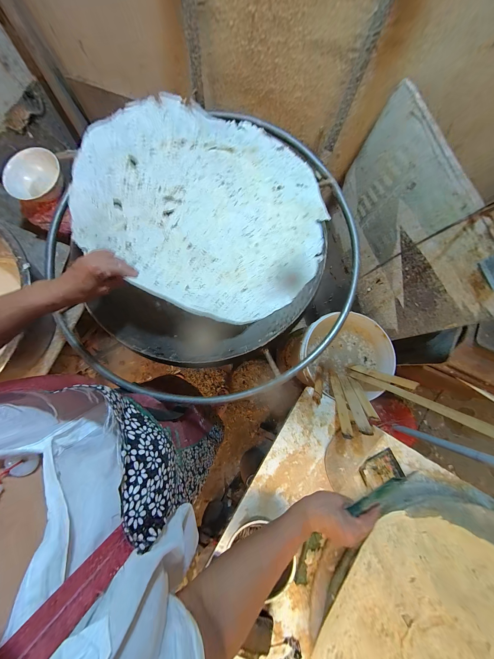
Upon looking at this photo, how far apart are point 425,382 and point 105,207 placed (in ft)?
4.920

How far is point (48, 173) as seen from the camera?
707mm

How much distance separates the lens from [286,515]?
0.380 meters

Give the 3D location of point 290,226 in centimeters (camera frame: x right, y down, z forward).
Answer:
(11.2, -26.5, 54.0)

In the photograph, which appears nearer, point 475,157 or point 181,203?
point 181,203

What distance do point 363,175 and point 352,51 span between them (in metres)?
0.273

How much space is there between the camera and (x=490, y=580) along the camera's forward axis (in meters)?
0.499

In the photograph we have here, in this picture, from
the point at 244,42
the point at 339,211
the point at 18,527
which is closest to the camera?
the point at 18,527

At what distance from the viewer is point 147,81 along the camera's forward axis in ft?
2.926

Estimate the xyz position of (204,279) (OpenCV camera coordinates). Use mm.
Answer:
(-102, -119, 497)

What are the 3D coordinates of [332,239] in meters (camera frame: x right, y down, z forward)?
(0.369, -0.388, 0.899)

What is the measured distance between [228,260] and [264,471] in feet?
1.915

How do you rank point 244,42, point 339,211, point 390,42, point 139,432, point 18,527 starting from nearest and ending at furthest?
1. point 18,527
2. point 139,432
3. point 390,42
4. point 244,42
5. point 339,211

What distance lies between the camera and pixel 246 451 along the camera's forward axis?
122.7 centimetres

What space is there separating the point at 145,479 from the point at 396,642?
2.500 ft

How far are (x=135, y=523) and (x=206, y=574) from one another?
0.251m

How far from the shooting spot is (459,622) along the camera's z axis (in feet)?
1.624

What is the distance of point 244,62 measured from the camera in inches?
23.27

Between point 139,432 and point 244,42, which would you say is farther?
point 244,42

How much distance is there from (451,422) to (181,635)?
1.637 metres

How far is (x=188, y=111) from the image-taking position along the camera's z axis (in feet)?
1.867

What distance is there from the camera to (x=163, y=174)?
0.538 meters

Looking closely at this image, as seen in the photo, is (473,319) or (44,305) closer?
(44,305)
